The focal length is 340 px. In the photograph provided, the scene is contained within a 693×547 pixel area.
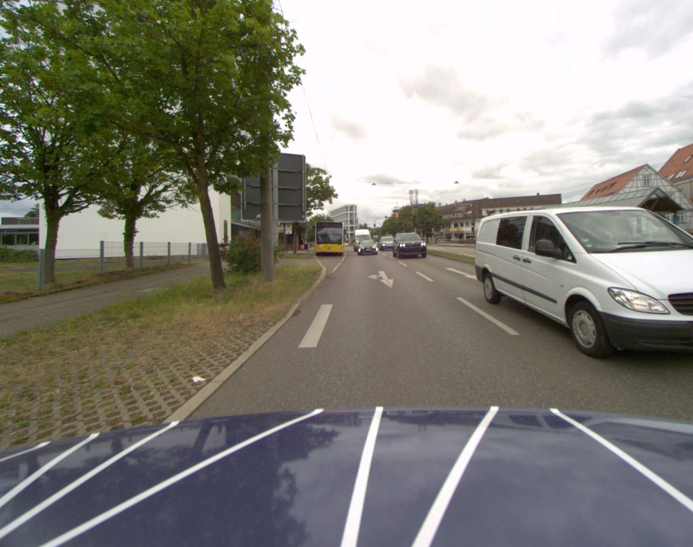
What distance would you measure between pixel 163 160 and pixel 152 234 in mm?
22713

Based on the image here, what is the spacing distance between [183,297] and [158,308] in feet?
3.49

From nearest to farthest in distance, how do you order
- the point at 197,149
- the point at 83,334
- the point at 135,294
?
the point at 83,334
the point at 197,149
the point at 135,294

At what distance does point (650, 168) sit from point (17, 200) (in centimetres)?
6469

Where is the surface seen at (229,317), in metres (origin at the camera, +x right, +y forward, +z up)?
(-2.19, 6.97, -0.81)

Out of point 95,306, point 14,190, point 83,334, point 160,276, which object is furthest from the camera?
point 160,276

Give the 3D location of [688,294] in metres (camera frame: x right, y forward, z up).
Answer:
(3.93, 3.56, -0.25)

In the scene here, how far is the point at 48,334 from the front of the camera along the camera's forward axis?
641cm

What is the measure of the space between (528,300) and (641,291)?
1552mm

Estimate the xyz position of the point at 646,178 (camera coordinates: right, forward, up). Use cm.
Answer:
(4411, 4446, 1377)

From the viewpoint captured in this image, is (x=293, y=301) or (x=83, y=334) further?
(x=293, y=301)

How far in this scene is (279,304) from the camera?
26.6ft

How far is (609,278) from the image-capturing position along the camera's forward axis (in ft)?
12.9

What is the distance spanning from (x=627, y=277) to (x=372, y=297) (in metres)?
5.98

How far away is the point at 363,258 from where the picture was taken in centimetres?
2654

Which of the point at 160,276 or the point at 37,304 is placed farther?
the point at 160,276

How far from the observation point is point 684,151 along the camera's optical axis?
5341cm

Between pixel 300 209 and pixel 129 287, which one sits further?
pixel 300 209

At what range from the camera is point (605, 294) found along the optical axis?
3.78 m

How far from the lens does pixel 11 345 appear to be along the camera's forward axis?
595 cm

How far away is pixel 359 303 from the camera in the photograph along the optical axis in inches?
341

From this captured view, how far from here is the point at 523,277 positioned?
5.27 metres

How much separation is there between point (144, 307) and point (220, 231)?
22.0 meters
